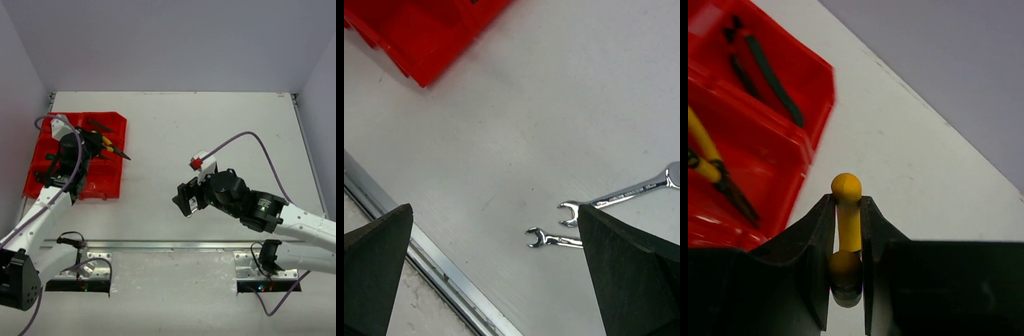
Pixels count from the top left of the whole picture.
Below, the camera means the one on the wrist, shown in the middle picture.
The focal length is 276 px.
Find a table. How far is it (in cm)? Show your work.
Position in the image: (501, 105)
Edges: (493, 24), (493, 303)
Size in pixels = 303 - 24 = 279 px
Actual size: about 39.7 cm
Distance from the camera = focal length * actual size / size in pixels = 276 * 39.7 / 279 = 39.3 cm
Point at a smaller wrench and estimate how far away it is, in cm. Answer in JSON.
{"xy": [553, 240], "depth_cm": 33.3}
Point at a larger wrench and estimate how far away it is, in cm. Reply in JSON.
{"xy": [627, 191], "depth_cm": 33.4}
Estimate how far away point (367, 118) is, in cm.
41.6
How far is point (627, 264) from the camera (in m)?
0.092
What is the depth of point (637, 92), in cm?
36.5
